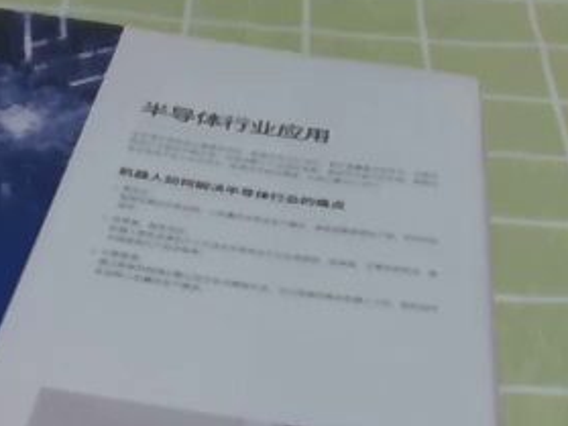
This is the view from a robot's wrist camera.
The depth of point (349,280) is 0.375 meters.
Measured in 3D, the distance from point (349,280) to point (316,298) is 0.014 meters.
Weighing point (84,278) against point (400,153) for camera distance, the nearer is point (84,278).
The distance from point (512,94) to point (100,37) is 0.158 meters.
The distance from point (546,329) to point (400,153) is 0.094 meters.
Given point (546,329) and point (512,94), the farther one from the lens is point (512,94).
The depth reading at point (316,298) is 0.367 meters.
